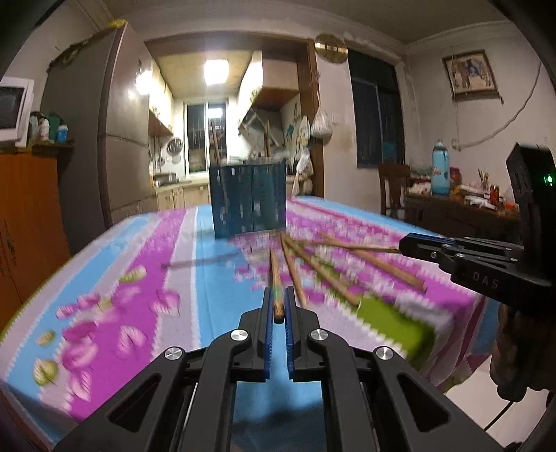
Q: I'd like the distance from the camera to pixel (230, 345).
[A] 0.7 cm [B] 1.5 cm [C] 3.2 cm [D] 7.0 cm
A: D
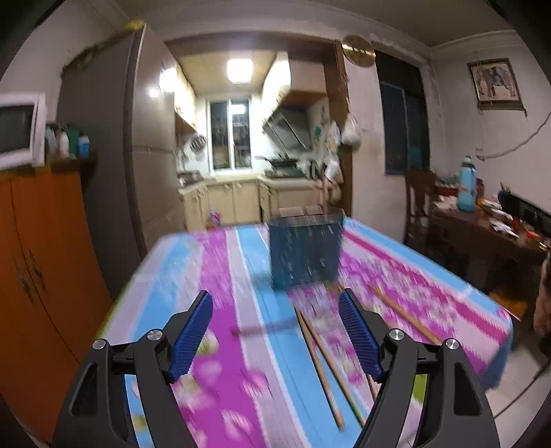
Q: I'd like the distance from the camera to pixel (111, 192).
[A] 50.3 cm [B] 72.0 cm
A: B
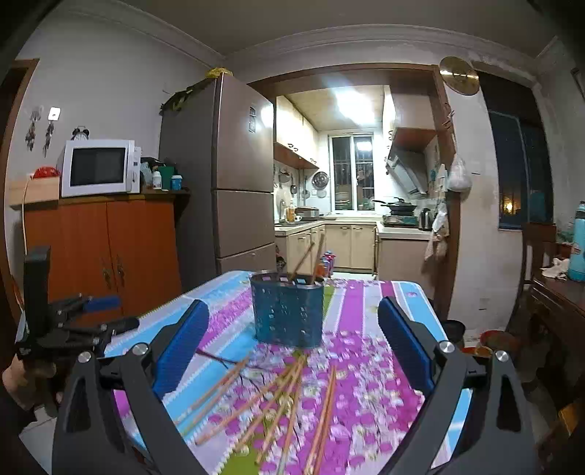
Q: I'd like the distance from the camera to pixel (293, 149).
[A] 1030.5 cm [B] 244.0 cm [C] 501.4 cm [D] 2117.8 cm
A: B
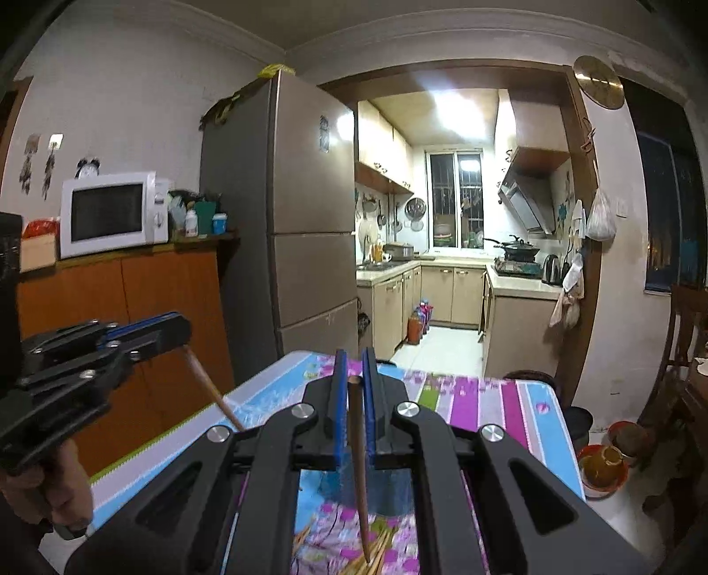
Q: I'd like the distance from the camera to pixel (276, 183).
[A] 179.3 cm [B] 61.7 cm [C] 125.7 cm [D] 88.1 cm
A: D
